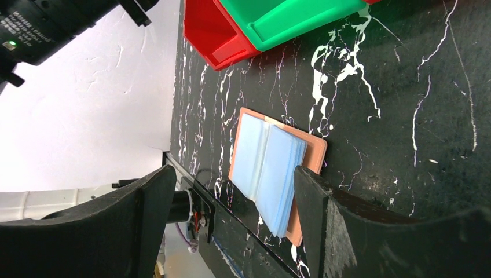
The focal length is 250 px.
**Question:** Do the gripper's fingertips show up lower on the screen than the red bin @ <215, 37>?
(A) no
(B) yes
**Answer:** B

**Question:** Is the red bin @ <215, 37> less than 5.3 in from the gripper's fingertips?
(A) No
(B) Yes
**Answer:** A

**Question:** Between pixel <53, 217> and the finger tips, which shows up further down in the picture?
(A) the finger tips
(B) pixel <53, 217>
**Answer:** B

